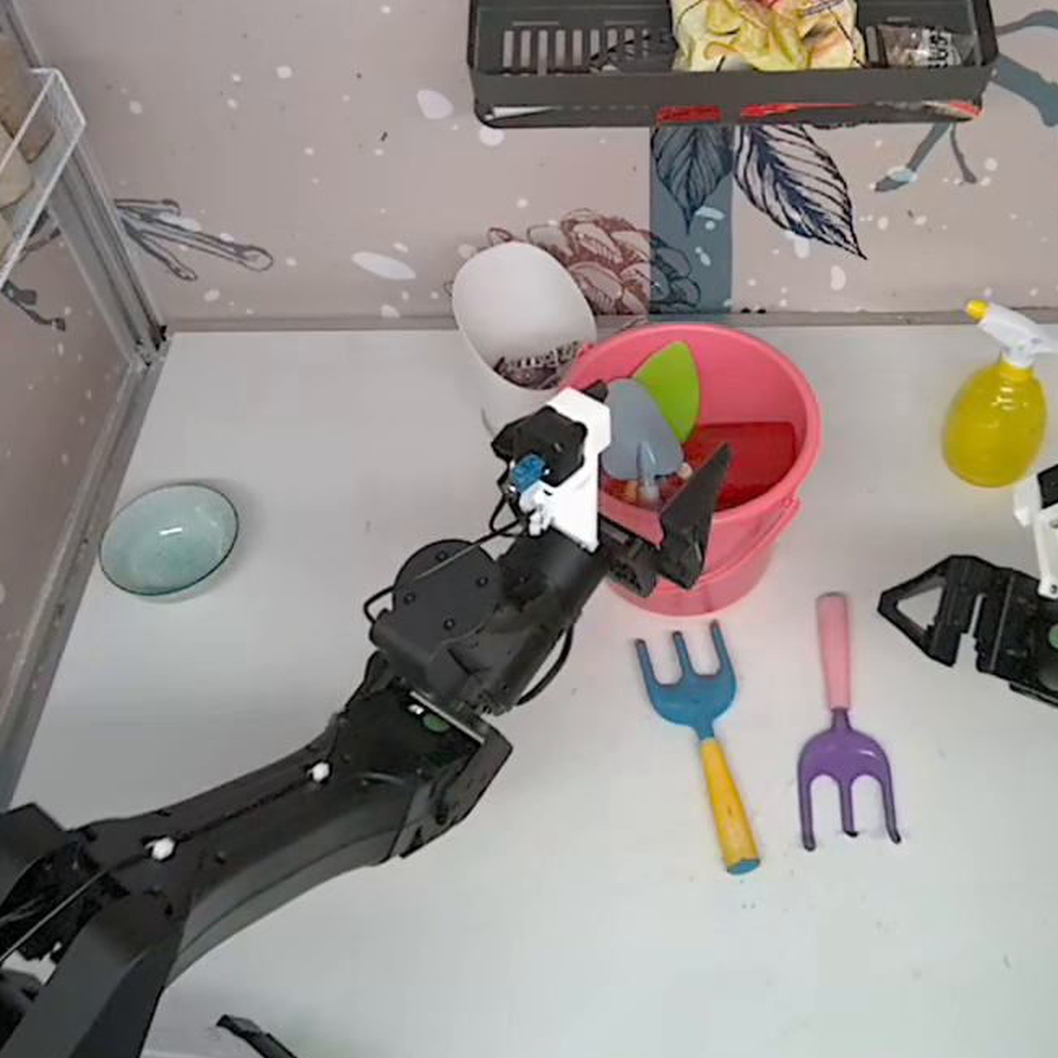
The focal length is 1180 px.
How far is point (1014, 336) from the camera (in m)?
0.993
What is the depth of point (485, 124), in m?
0.920
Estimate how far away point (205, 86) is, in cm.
107.5
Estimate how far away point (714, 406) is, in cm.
102.9
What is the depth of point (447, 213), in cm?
119.3
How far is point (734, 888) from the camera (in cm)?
86.9
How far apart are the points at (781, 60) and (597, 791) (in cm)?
57.2
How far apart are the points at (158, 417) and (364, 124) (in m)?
0.362
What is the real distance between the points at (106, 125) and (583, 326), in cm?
48.4
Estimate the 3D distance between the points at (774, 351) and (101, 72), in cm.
65.7
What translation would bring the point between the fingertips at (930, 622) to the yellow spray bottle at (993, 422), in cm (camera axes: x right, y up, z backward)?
13.3, 13.6, -30.5
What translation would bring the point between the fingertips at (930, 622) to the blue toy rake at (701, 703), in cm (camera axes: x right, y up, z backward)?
-15.1, -8.6, -12.7
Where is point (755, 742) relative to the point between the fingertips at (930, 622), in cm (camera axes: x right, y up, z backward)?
-10.8, -11.7, -12.7
